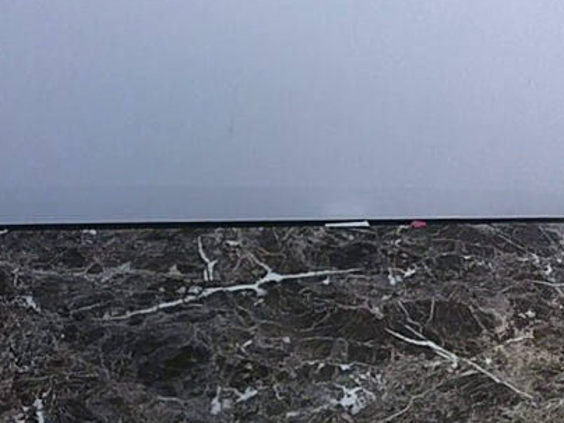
Distance of pixel (x=232, y=25) from the lens? Measure in centimetres. Answer in JSON.
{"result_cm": 45.2}
How far away from the viewer does pixel (x=510, y=312) sit? Measure in centimetres. Answer in JSON.
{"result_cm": 50.8}
How far is pixel (x=62, y=374) located from pixel (x=232, y=25)? Measure in centimetres. Answer in JSON.
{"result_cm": 36.7}
Guess how far pixel (x=145, y=2) is from the lens. Measure in centimetres. Answer in JSON.
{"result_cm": 42.0}
If you measured from the camera, how much farther would pixel (x=494, y=281) be than pixel (x=62, y=374)? Measure in centimetres. Answer in JSON.
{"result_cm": 17.9}
how about pixel (x=320, y=325), is it farther than 100 centimetres from the camera
Answer in JSON.
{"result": false}
What's the camera's distance to pixel (x=162, y=265)? Measure in centimetres. Answer in JSON.
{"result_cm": 49.9}
how far is it pixel (x=145, y=2) to pixel (x=320, y=325)
Measure in centimetres. Answer in JSON.
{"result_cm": 35.9}
